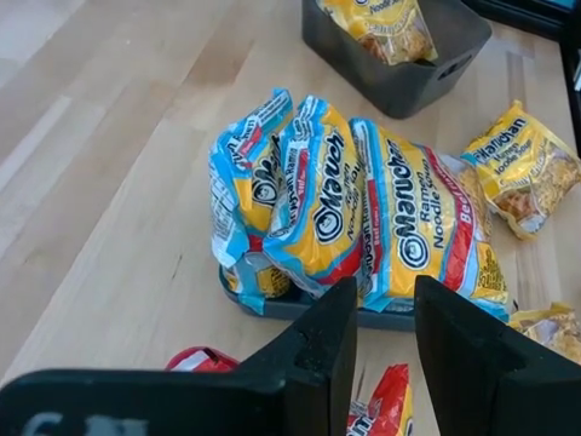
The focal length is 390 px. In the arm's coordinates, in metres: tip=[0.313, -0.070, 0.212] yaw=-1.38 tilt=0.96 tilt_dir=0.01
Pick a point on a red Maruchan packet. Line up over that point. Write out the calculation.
Red Maruchan packet: pixel (385, 418)
Going straight down, the gripper lands at: (287, 407)
Error right in the image: about 0.025 m
Error up in the image: about -0.022 m
Image right, in the arm's axes = (cos(yaw), sin(yaw)) = (cos(-1.38), sin(-1.38)) = (0.190, -0.982)
Image up, in the arm's axes = (-sin(yaw), cos(yaw)) = (0.982, 0.190)
Move = error right * image right + error up * image up = 0.025 * (0.190, -0.982) + (-0.022) * (0.982, 0.190) = (-0.017, -0.029) m
Target = tip + move = (0.313, -0.070) + (-0.017, -0.029) = (0.296, -0.099) m
Distance to move = sqrt((-0.017)^2 + (-0.029)^2) = 0.034 m
Already lined up (within 0.02 m)? 0.034 >= 0.02, so no
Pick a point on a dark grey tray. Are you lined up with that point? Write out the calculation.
Dark grey tray: pixel (286, 308)
Going straight down, the gripper lands at: (287, 407)
Error right in the image: about -0.013 m
Error up in the image: about 0.055 m
Image right, in the arm's axes = (cos(yaw), sin(yaw)) = (cos(-1.38), sin(-1.38)) = (0.190, -0.982)
Image up, in the arm's axes = (-sin(yaw), cos(yaw)) = (0.982, 0.190)
Move = error right * image right + error up * image up = -0.013 * (0.190, -0.982) + 0.055 * (0.982, 0.190) = (0.052, 0.023) m
Target = tip + move = (0.313, -0.070) + (0.052, 0.023) = (0.365, -0.047) m
Distance to move = sqrt(0.052^2 + 0.023^2) = 0.057 m
Lined up (within 0.02 m)? 0.057 >= 0.02, so no
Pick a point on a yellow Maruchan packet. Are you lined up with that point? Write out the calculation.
Yellow Maruchan packet: pixel (530, 168)
Going straight down, the gripper lands at: (287, 407)
Error right in the image: about 0.225 m
Error up in the image: about 0.227 m
Image right, in the arm's axes = (cos(yaw), sin(yaw)) = (cos(-1.38), sin(-1.38)) = (0.190, -0.982)
Image up, in the arm's axes = (-sin(yaw), cos(yaw)) = (0.982, 0.190)
Move = error right * image right + error up * image up = 0.225 * (0.190, -0.982) + 0.227 * (0.982, 0.190) = (0.266, -0.178) m
Target = tip + move = (0.313, -0.070) + (0.266, -0.178) = (0.579, -0.248) m
Distance to move = sqrt(0.266^2 + (-0.178)^2) = 0.320 m
Lined up (within 0.02 m)? 0.320 >= 0.02, so no
